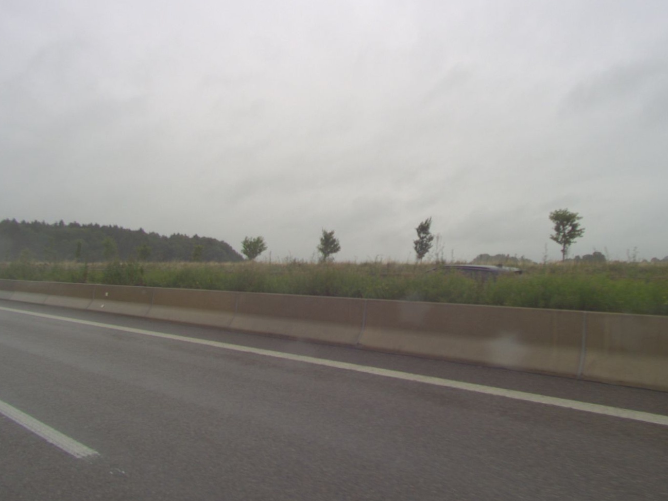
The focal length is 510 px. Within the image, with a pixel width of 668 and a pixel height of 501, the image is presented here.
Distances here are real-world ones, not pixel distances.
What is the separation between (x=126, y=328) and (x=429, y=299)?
7.16 m

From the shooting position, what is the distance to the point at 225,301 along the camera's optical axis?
11.1 m

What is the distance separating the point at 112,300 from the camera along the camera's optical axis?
14.8 meters

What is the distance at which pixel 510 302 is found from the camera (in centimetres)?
729

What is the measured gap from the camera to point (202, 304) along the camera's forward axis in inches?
461

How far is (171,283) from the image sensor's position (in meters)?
13.3

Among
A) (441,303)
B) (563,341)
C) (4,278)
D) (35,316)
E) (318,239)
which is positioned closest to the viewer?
(563,341)

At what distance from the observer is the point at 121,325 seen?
12.4 meters

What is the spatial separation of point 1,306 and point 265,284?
12.7 metres

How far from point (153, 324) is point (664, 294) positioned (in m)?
10.6

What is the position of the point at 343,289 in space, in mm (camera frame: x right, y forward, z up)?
(191, 9561, -706)

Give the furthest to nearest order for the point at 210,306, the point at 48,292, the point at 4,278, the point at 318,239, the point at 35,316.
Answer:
the point at 318,239, the point at 4,278, the point at 48,292, the point at 35,316, the point at 210,306

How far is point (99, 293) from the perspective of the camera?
15.3 meters

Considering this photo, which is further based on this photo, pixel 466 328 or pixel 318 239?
pixel 318 239

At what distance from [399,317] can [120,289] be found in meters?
9.58

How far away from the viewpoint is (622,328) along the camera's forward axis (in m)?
5.98

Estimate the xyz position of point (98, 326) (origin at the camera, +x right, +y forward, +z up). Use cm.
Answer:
(-549, 1213, -173)

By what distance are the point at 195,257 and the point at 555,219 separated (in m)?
39.3

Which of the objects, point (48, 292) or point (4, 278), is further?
point (4, 278)

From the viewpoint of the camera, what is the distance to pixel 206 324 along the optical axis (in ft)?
37.0

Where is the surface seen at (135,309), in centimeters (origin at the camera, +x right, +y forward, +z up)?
(-523, 1368, -152)

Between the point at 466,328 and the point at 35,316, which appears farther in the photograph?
the point at 35,316

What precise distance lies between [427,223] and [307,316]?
2927 cm
